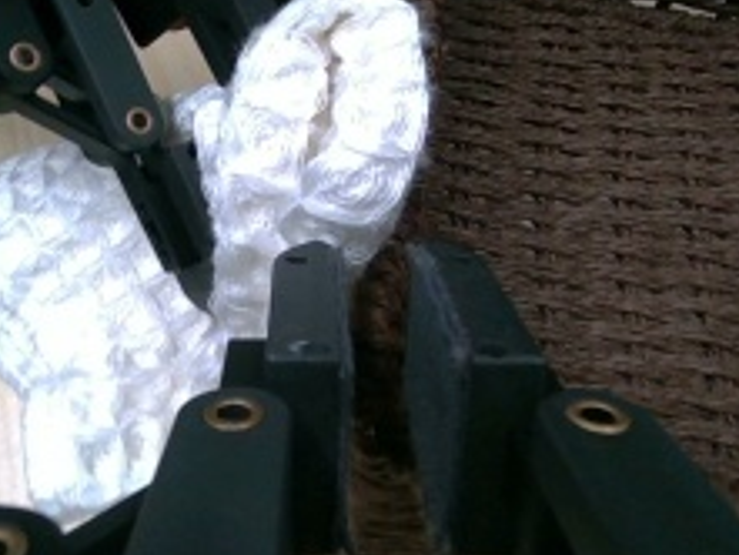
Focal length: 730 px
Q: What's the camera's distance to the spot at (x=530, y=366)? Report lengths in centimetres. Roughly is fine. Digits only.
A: 7
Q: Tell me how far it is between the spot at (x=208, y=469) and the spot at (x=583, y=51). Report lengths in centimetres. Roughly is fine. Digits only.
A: 28
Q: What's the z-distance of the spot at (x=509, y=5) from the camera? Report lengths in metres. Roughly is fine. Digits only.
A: 0.31
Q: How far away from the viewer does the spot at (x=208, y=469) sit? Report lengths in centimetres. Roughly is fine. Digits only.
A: 6
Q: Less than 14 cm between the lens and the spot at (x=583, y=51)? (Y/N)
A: N.
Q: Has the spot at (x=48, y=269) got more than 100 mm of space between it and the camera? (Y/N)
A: Y.
